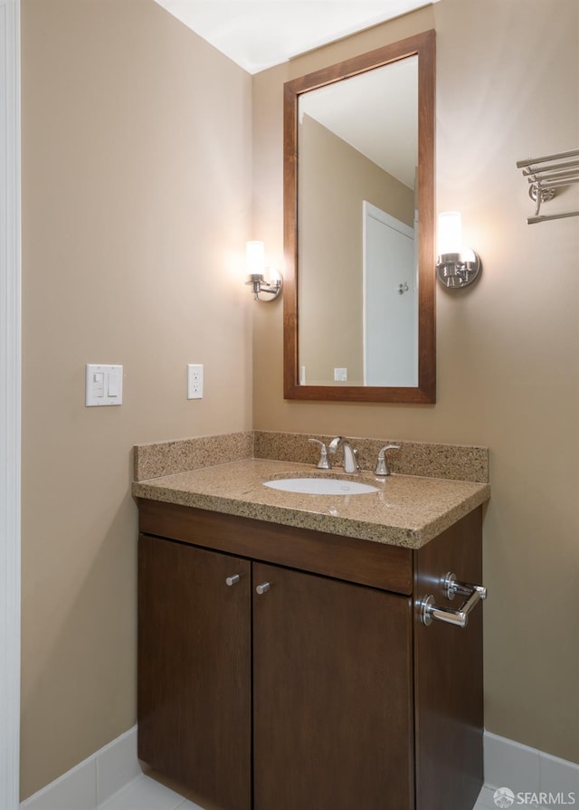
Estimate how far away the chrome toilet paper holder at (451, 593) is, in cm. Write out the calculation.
Opposite edges: (419, 601), (483, 601)
Real size ≈ 14.0 cm
Apparent size = 483 − 419 = 64 px
Focal length ≈ 520 px
Depth = focal length × real size / apparent size = 520 × 14.0 / 64 = 113.8 cm
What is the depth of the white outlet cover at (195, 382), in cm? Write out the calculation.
Opposite edges: (195, 364), (195, 400)
Real size ≈ 12.2 cm
Apparent size = 400 − 364 = 36 px
Depth = focal length × real size / apparent size = 520 × 12.2 / 36 = 176.2 cm
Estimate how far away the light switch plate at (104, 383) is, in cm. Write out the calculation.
Opposite edges: (104, 364), (104, 406)
Real size ≈ 11.8 cm
Apparent size = 406 − 364 = 42 px
Depth = focal length × real size / apparent size = 520 × 11.8 / 42 = 146.1 cm
